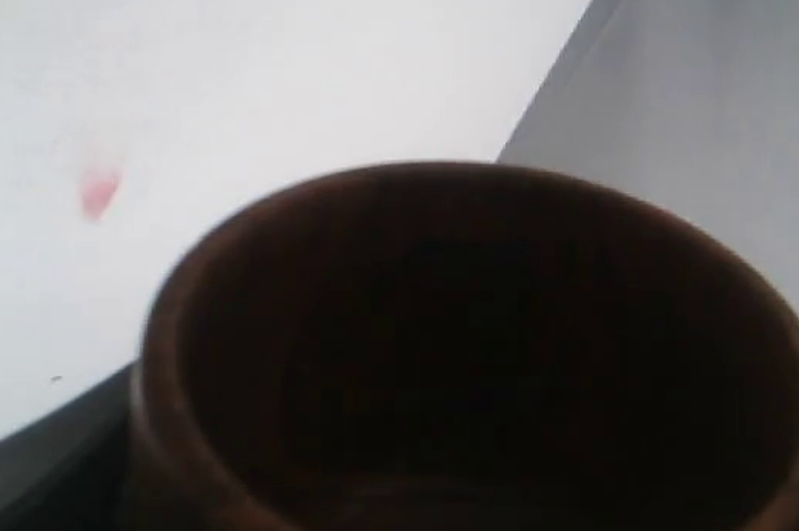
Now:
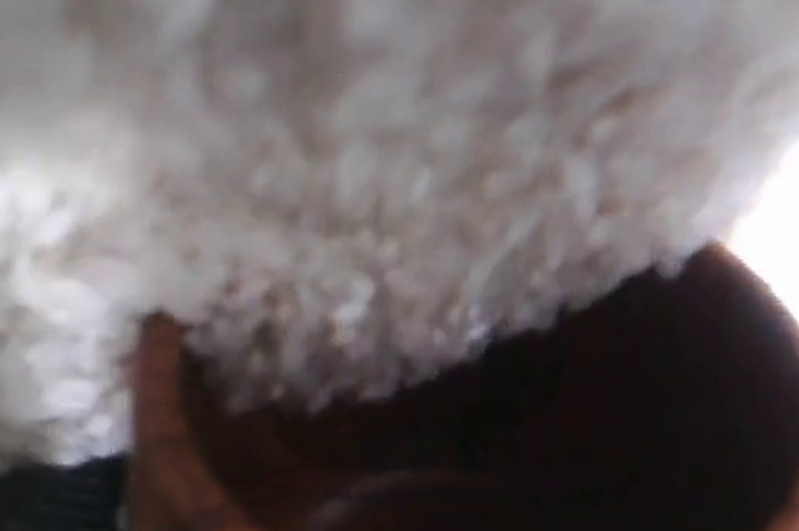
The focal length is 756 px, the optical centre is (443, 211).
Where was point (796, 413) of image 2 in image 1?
on the gripper
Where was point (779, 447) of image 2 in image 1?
on the gripper
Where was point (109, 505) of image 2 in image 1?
on the gripper
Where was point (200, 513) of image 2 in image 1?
on the gripper
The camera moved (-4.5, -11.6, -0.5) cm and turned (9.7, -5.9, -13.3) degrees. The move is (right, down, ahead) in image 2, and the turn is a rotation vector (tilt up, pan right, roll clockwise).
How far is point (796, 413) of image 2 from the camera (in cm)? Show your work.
In image 1: it moves with the camera, so can't triangulate
Depth ≈ 8.6 cm
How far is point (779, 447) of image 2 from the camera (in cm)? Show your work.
In image 1: it moves with the camera, so can't triangulate
Depth ≈ 8.9 cm
